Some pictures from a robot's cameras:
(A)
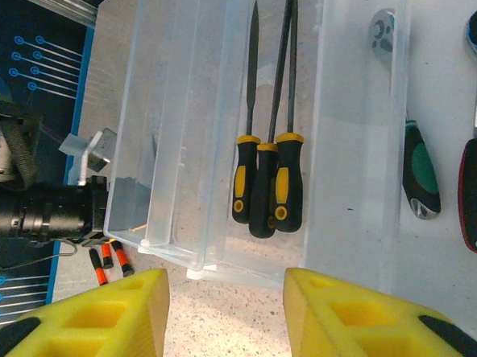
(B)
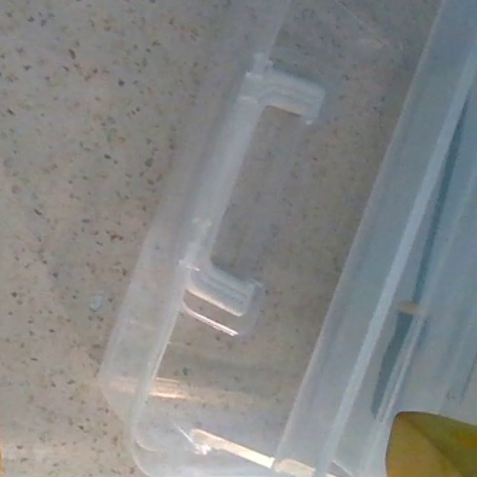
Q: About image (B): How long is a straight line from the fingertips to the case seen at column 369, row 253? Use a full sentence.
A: The separation between the fingertips and the case seen at column 369, row 253 measures 11.0 cm.
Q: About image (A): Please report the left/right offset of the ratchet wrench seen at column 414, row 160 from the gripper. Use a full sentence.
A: The sideways correction needed to align the end effector with the ratchet wrench seen at column 414, row 160 is 12.3 cm to the right.
